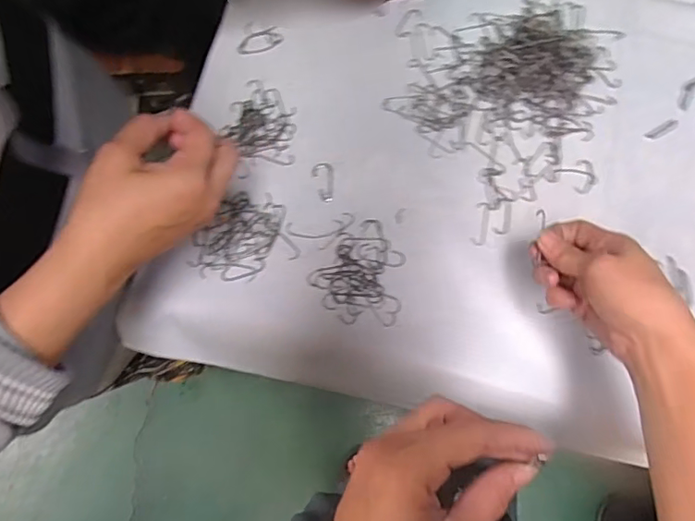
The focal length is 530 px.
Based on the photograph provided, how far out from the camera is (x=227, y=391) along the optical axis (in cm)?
119.0

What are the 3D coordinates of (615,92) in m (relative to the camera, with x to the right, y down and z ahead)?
(0.254, -0.159, 0.506)

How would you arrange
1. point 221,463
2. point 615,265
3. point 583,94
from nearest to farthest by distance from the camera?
point 615,265, point 583,94, point 221,463

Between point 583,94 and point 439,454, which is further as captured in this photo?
point 583,94

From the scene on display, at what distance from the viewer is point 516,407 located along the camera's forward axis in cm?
44.3

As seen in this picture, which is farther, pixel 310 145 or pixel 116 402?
pixel 116 402

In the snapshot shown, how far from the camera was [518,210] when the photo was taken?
47.7 cm

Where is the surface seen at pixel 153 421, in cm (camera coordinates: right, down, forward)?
(-42.9, 35.8, 118.1)

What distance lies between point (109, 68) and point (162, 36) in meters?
0.079

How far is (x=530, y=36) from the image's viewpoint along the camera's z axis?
51.0 cm

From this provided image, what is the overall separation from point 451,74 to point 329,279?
23.3 centimetres

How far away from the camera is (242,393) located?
3.893 ft

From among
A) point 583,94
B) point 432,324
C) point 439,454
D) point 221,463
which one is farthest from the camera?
point 221,463

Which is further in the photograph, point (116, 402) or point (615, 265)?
point (116, 402)

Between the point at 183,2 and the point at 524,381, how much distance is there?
23.65 inches

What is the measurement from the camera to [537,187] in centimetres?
48.2

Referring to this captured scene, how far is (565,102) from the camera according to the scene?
19.79 inches

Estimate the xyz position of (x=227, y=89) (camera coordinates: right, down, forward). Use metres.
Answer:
(-0.115, -0.165, 0.511)

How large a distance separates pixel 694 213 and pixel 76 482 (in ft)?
4.130

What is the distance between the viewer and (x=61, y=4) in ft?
2.002

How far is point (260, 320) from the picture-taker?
1.498 ft

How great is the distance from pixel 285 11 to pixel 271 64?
0.061 meters

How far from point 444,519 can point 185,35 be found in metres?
0.667
